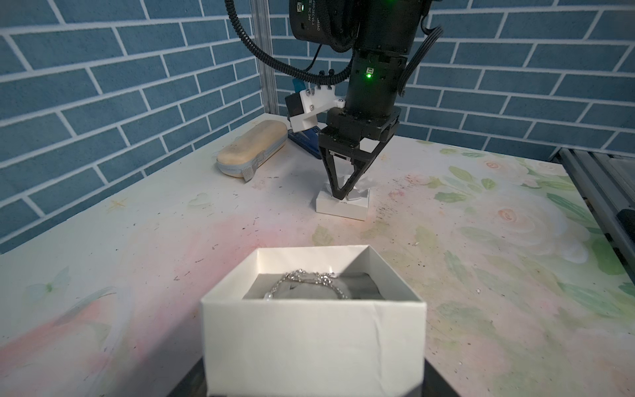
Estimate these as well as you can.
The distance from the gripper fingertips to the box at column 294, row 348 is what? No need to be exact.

About 4 centimeters.

